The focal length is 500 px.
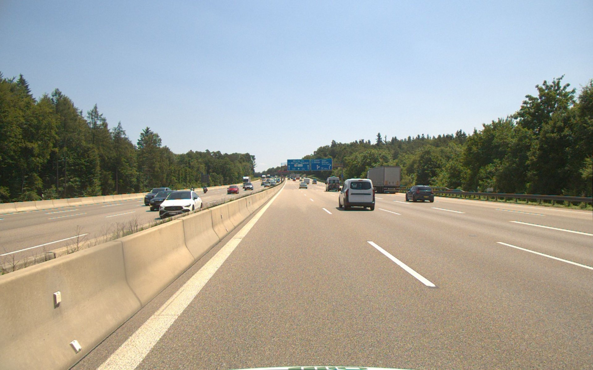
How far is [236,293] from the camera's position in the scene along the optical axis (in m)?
6.91

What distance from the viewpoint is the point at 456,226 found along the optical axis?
1868 cm

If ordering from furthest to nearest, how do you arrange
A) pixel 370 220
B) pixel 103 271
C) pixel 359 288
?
1. pixel 370 220
2. pixel 359 288
3. pixel 103 271

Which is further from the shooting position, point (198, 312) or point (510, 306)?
point (510, 306)

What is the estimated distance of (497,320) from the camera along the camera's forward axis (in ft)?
18.4

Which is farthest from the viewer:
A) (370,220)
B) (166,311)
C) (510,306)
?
(370,220)

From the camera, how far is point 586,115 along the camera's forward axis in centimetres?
4463

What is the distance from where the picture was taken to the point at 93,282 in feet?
16.5

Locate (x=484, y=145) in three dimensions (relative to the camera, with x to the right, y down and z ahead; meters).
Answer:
(24.13, -4.57, 65.73)

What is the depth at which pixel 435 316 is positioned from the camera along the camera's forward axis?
586 centimetres

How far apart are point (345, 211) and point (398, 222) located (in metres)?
7.23

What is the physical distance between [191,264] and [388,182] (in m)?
67.7

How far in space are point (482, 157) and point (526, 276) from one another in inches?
2386

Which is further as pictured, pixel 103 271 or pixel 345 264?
pixel 345 264

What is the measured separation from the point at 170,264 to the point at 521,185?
50914mm

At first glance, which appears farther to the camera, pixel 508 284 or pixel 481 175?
pixel 481 175

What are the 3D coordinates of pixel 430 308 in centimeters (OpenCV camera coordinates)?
(160, 150, 619)

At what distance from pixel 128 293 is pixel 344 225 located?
13259 mm

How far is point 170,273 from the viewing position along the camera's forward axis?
7630mm

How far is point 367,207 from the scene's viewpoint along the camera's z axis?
94.4 ft

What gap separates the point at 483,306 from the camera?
632 centimetres

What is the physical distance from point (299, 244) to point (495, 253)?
4624mm

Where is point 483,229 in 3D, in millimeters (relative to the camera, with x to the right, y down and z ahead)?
(6269, 1571, 17177)
